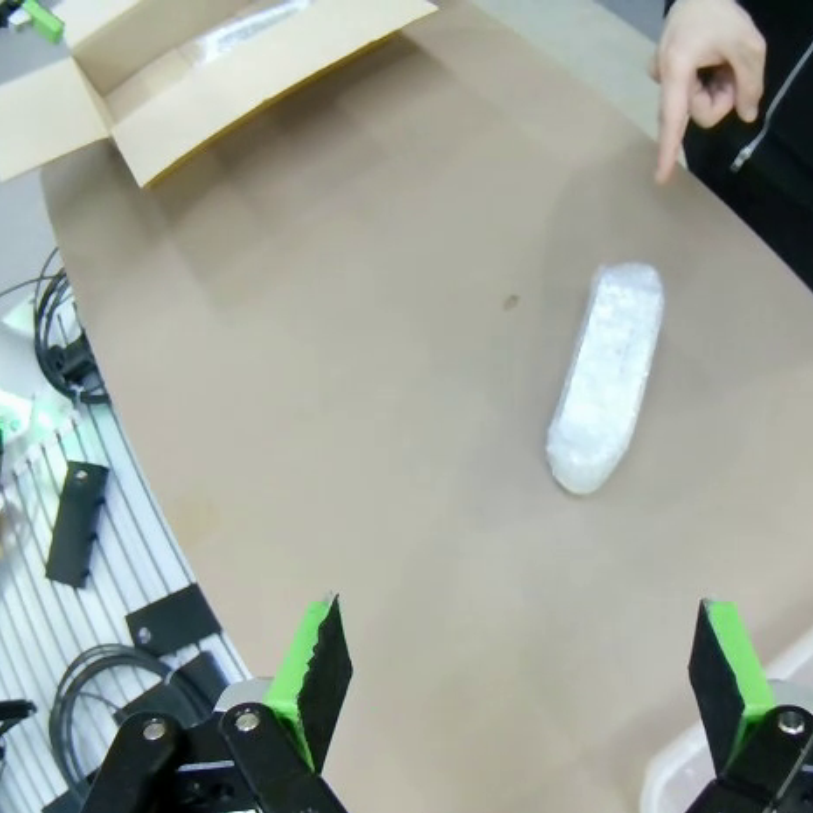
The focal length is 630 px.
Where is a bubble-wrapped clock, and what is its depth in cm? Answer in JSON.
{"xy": [605, 376], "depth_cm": 43.6}
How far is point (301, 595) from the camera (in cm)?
47.5
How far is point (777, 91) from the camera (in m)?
0.531
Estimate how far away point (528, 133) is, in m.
0.606
